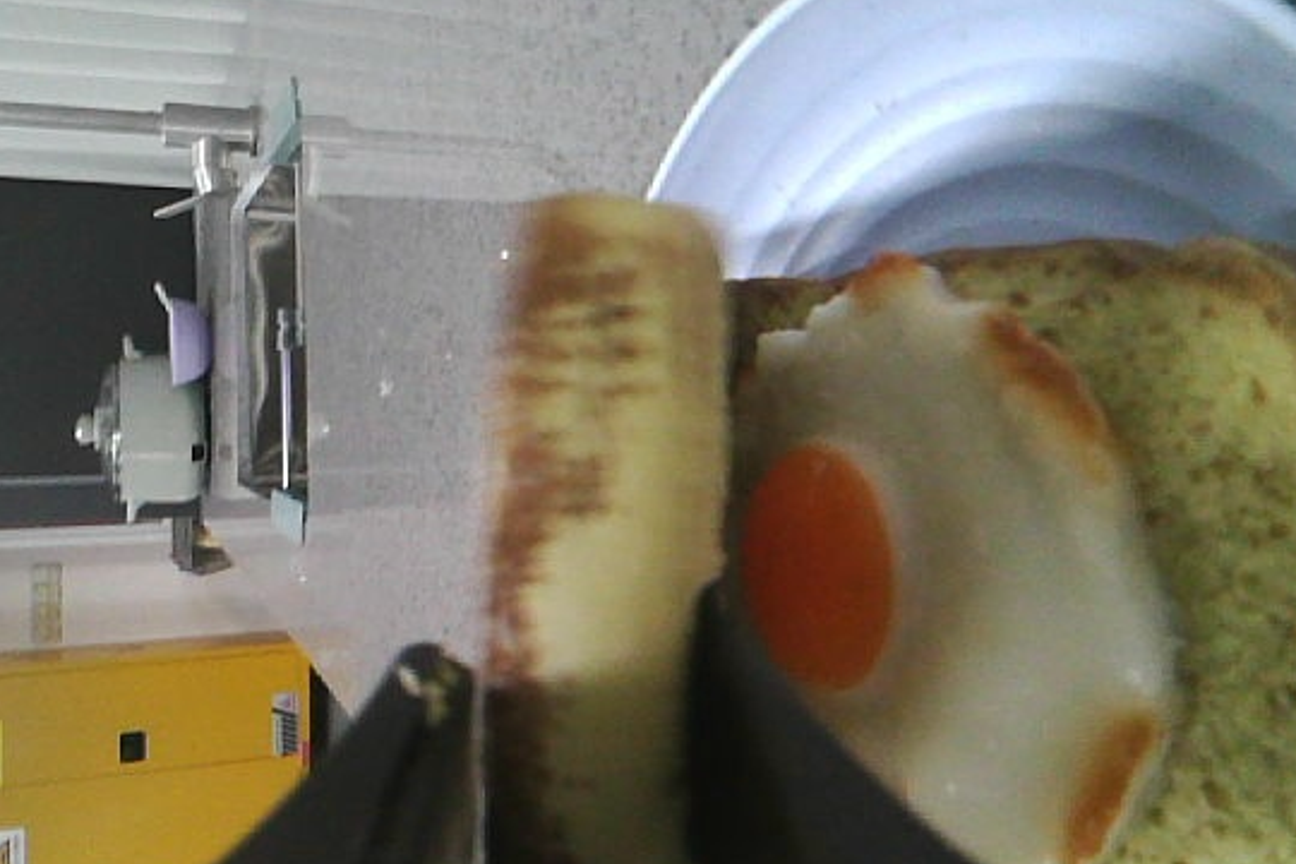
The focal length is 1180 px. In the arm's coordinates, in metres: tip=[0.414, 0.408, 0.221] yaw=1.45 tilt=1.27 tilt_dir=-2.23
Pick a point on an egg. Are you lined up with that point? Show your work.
Egg: pixel (920, 579)
Going straight down, the gripper lands at: (1081, 699)
Gap right in the image ≈ -0.024 m
Gap up in the image ≈ 0.014 m
Image right, in the arm's axes = (cos(yaw), sin(yaw)) = (cos(1.45), sin(1.45)) = (0.121, 0.993)
Image up, in the arm's axes = (-sin(yaw), cos(yaw)) = (-0.993, 0.121)
Move = gap right · image right + gap up · image up = -0.024 · (0.121, 0.993) + 0.014 · (-0.993, 0.121) = (-0.017, -0.022) m
Target = tip + move = (0.414, 0.408) + (-0.017, -0.022) = (0.397, 0.386) m
Distance to move = √((-0.017)² + (-0.022)²) = 0.028 m
Lined up (within 0.02 m)? 0.028 ≥ 0.02, so no
